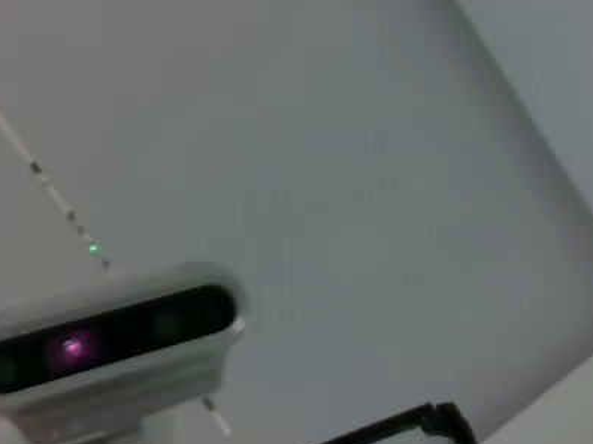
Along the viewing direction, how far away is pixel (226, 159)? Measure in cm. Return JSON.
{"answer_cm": 72.3}
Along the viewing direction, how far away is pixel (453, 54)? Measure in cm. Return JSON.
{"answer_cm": 77.6}
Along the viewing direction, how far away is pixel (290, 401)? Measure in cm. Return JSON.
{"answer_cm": 71.9}
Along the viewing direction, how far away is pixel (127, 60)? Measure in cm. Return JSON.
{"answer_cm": 71.0}
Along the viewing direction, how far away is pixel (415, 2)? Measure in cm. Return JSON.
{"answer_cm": 77.0}
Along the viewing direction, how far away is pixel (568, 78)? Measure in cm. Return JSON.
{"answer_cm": 71.3}
